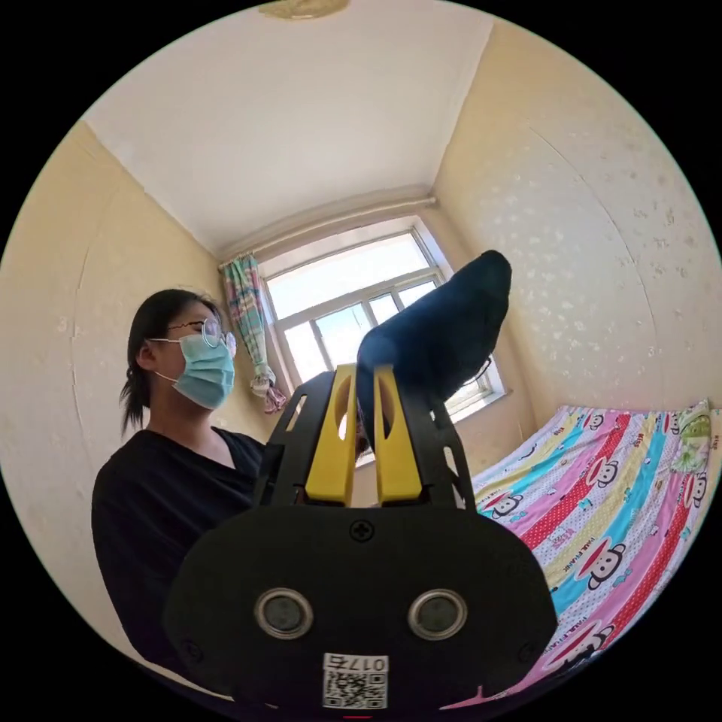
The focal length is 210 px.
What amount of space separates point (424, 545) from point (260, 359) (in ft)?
5.788

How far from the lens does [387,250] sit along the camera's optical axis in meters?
2.124

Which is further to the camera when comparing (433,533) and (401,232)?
(401,232)

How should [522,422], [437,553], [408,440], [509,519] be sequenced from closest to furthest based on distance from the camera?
[437,553] → [408,440] → [509,519] → [522,422]

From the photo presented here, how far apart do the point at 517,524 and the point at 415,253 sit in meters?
2.516

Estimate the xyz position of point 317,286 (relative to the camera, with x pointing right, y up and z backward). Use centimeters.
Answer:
(-44.6, 86.5, -205.2)

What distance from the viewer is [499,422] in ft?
5.480

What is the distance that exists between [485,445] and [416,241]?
2274 millimetres

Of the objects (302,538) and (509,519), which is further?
(509,519)

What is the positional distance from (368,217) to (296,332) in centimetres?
142.4

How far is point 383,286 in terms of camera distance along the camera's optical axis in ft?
6.601

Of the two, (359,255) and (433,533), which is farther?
(359,255)

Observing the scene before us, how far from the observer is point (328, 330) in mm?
1968

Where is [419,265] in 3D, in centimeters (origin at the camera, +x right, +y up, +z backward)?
(64.2, 115.3, -210.5)

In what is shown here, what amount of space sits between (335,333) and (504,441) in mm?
1908

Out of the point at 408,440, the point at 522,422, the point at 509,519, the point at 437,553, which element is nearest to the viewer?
the point at 437,553

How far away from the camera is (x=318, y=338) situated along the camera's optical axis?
194.1 centimetres

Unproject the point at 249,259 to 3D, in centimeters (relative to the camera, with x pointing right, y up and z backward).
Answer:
(-108.3, 106.7, -171.7)

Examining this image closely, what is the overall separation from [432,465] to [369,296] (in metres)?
2.072

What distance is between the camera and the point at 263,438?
1.551 metres

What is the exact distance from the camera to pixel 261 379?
156.3cm

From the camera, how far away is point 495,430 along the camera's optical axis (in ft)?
5.442

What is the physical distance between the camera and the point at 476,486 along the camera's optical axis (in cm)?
107.7
